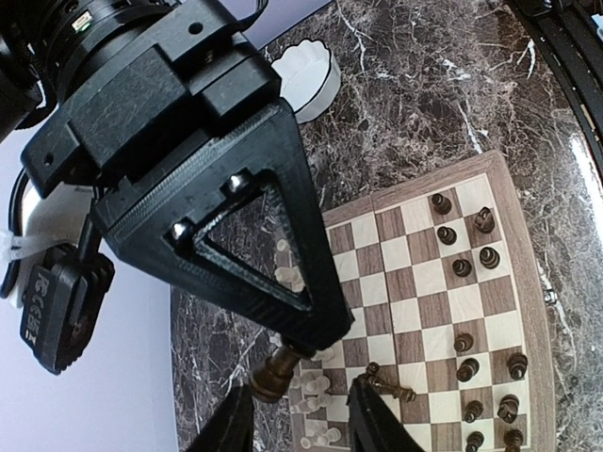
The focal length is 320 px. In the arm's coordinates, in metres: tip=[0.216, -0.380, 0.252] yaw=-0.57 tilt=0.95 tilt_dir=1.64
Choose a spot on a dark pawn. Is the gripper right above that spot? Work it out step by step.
Dark pawn: pixel (443, 206)
Going straight down, the gripper lands at: (455, 341)
Offset right in the image ≈ 0.004 m
Offset up in the image ≈ 0.118 m
Image right, in the arm's axes = (cos(yaw), sin(yaw)) = (cos(-0.57), sin(-0.57)) = (0.842, -0.540)
Image up, in the arm's axes = (-sin(yaw), cos(yaw)) = (0.540, 0.842)
Move = offset right × image right + offset up × image up = 0.004 × (0.842, -0.540) + 0.118 × (0.540, 0.842) = (0.067, 0.097) m
Goal = tip + move = (0.216, -0.380) + (0.067, 0.097) = (0.283, -0.283) m
Length of the move = √(0.067² + 0.097²) = 0.118 m
Lined up (within 0.02 m)? 0.118 ≥ 0.02, so no
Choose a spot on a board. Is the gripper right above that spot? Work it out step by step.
Board: pixel (409, 301)
Going straight down, the gripper lands at: (455, 341)
Offset right in the image ≈ -0.044 m
Offset up in the image ≈ 0.039 m
Image right, in the arm's axes = (cos(yaw), sin(yaw)) = (cos(-0.57), sin(-0.57)) = (0.842, -0.540)
Image up, in the arm's axes = (-sin(yaw), cos(yaw)) = (0.540, 0.842)
Move = offset right × image right + offset up × image up = -0.044 × (0.842, -0.540) + 0.039 × (0.540, 0.842) = (-0.016, 0.057) m
Goal = tip + move = (0.216, -0.380) + (-0.016, 0.057) = (0.200, -0.323) m
Length of the move = √((-0.016)² + 0.057²) = 0.059 m
Lined up (within 0.02 m)? 0.059 ≥ 0.02, so no
